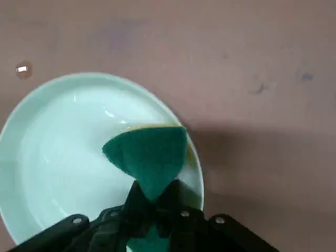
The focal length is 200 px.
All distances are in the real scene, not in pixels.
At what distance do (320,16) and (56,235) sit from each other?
0.20 m

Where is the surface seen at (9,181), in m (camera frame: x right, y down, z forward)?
(-0.145, 0.049, 0.182)

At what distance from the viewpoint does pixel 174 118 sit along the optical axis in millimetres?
147

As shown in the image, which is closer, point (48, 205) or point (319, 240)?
point (319, 240)

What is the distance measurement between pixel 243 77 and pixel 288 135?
0.179 feet

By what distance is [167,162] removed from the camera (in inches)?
5.38

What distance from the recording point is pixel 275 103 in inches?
5.92

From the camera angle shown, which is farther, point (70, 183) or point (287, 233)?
point (70, 183)

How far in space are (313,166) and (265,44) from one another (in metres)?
0.10

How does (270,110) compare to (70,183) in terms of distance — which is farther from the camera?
(70,183)

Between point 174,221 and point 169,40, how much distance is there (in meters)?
0.13

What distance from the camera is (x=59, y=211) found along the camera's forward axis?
185mm

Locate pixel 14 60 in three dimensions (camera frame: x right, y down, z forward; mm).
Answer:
(-143, -63, 186)

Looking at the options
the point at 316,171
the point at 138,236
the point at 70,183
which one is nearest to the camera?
the point at 138,236

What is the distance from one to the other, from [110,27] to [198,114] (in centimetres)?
10.3

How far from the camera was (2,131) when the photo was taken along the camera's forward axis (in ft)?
0.57

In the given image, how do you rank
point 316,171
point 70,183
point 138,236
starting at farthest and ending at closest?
point 70,183 > point 316,171 > point 138,236

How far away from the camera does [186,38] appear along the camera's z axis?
0.517ft

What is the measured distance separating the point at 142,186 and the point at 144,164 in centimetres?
1.3

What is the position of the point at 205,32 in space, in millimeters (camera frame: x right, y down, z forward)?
(28, -73, 155)

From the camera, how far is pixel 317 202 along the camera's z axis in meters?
0.15

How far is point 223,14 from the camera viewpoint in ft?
0.50

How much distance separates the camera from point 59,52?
17.7cm
